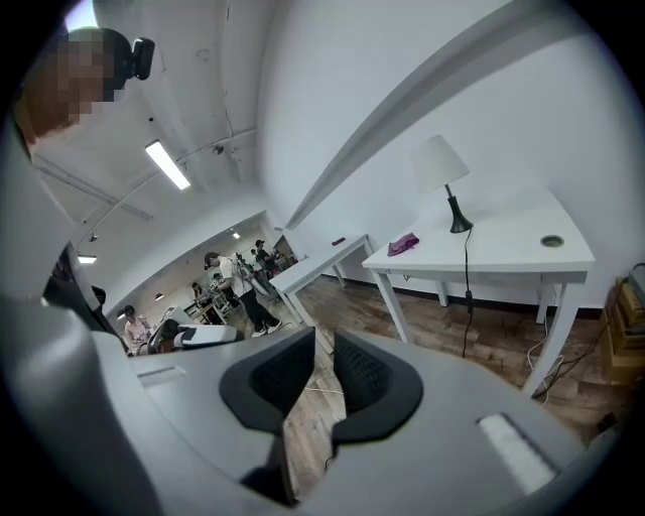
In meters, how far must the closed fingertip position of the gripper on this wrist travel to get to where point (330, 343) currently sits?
1.503

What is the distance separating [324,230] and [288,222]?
108.6cm

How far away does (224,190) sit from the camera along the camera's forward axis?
3.087 meters

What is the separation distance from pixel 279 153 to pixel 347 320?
2.255 m

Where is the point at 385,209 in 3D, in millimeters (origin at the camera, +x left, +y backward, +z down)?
(-477, -1143, -366)

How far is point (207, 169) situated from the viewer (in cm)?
231.3

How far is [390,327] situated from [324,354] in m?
0.652

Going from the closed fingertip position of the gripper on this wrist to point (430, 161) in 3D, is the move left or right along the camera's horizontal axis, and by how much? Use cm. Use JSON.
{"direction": "right", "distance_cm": 36.5}

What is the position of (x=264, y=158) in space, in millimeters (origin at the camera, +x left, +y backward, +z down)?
(1072, -2296, -1684)

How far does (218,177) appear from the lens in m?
2.769

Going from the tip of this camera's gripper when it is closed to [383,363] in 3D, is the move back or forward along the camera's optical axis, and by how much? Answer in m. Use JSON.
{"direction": "back", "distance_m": 0.042}

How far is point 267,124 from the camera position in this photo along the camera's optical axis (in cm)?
159.7

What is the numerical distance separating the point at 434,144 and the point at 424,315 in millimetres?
1173

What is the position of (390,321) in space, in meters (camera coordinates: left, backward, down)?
(-0.570, -1.217, 0.592)

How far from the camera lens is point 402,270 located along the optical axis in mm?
556

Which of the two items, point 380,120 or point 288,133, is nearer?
point 380,120

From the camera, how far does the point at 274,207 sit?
328.7cm

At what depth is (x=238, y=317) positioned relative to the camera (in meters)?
3.520

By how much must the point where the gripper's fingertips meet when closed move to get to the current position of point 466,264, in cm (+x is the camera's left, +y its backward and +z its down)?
(-36.7, -20.1, -2.8)

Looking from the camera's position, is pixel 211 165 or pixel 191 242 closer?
pixel 211 165

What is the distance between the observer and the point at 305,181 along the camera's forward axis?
5.339ft

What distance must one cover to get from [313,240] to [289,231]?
1102 millimetres

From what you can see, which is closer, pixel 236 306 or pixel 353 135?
pixel 353 135

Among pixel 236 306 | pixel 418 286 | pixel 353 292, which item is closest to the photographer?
pixel 418 286

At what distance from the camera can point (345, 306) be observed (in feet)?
6.067

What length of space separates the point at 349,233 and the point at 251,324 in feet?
8.828

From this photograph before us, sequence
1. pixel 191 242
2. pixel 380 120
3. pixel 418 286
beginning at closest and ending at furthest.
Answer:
pixel 380 120
pixel 418 286
pixel 191 242
